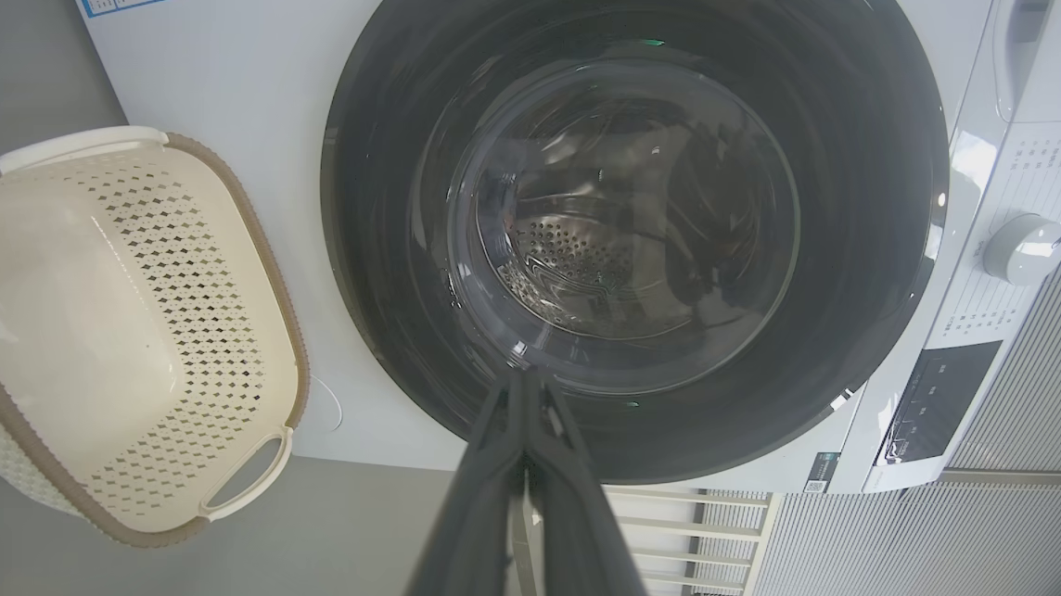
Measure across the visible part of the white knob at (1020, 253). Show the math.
True size ≈ 5.2 cm
Endpoints: (1009, 282), (1038, 214)
Size in the image = √((1038 − 1009)² + (282 − 214)²) = 74 px
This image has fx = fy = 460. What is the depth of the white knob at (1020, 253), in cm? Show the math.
Distance = focal length × true size ÷ size in the image = 460 × 5.2 ÷ 74 = 32.3 cm
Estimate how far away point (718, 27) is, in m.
0.277
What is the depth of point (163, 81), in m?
0.358
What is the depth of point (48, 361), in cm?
34.4
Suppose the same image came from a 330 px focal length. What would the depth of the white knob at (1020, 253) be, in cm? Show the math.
Distance = focal length × true size ÷ size in the image = 330 × 5.2 ÷ 74 = 23.2 cm
